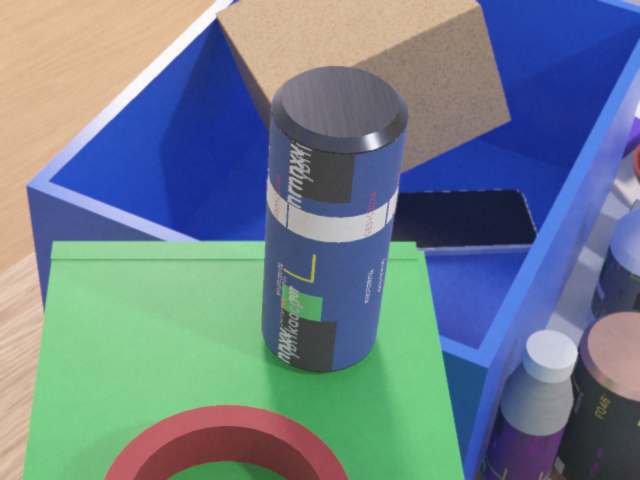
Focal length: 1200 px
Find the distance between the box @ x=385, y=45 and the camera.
roughly 77.4 centimetres
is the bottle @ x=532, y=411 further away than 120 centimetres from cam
no
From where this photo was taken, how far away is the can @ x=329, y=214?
roughly 46.5 centimetres
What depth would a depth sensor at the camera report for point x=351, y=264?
roughly 48.6 centimetres
